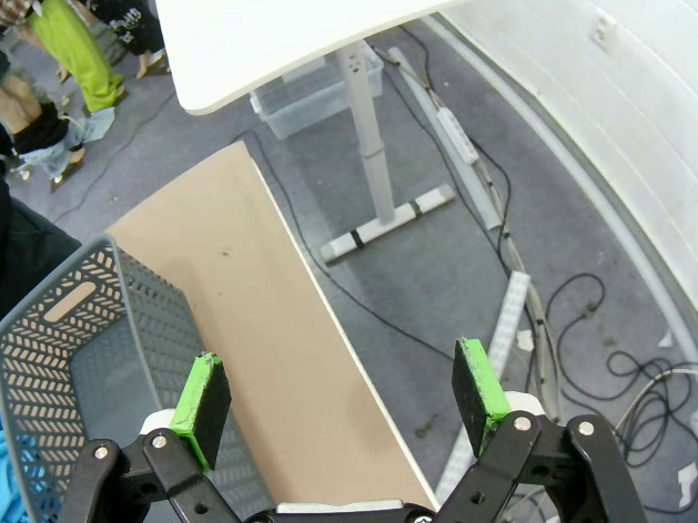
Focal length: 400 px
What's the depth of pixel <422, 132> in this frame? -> 63.8 inches.
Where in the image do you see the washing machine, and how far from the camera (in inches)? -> Not found.
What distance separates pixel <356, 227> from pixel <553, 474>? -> 55.6 inches.
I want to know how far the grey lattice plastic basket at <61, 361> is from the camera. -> 16.9 inches.
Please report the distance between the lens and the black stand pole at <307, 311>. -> Not visible.
